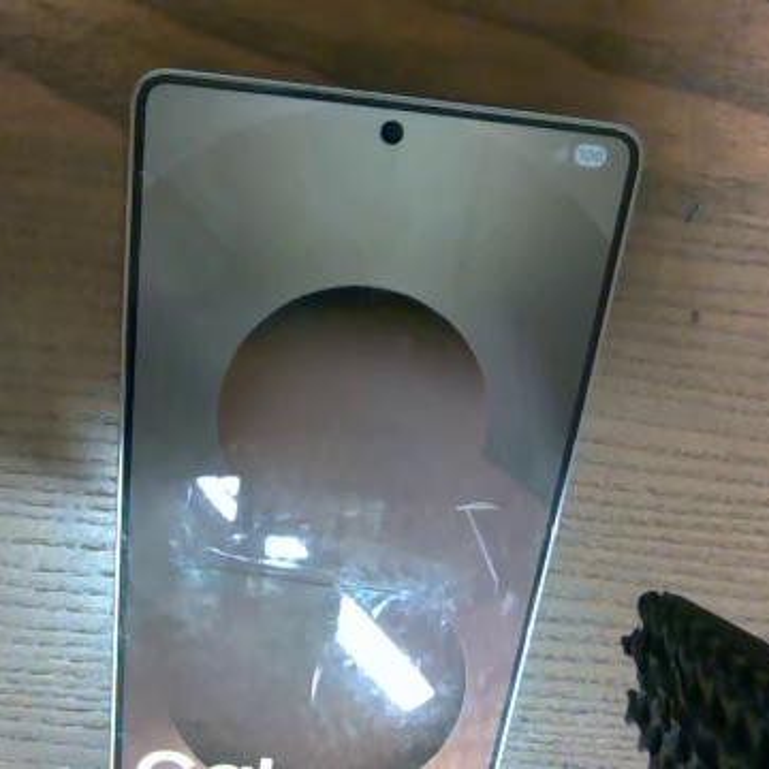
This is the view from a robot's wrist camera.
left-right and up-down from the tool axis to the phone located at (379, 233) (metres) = right by 0.012; up by 0.044
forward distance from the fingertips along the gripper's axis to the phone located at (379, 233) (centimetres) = 4.3
